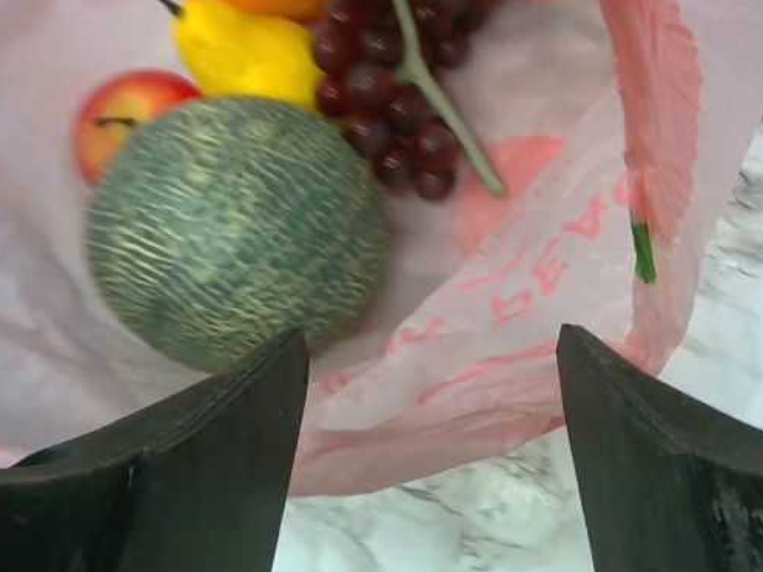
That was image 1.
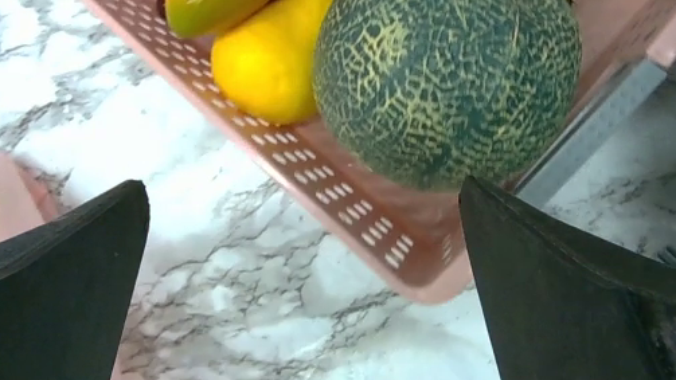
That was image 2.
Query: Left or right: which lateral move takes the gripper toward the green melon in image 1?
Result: left
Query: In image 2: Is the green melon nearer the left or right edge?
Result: right
